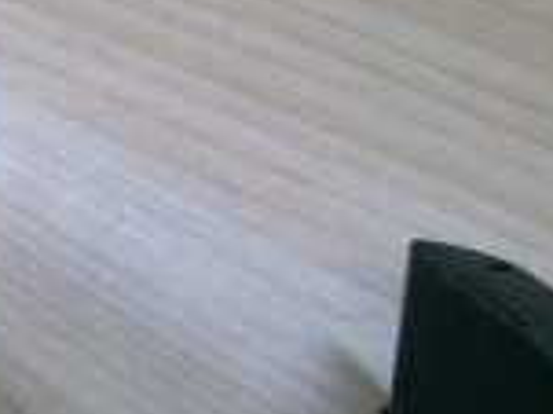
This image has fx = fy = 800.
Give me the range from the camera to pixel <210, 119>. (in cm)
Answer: It's about 14.3 centimetres away.
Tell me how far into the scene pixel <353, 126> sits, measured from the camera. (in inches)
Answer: The camera is 5.8 inches from pixel <353, 126>.
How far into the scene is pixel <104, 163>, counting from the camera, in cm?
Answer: Close to 13.5 centimetres.
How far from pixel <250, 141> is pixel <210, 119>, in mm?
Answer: Straight line: 8 millimetres.
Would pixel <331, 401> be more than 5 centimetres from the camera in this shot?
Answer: Yes.
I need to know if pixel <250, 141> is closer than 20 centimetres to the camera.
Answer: Yes.
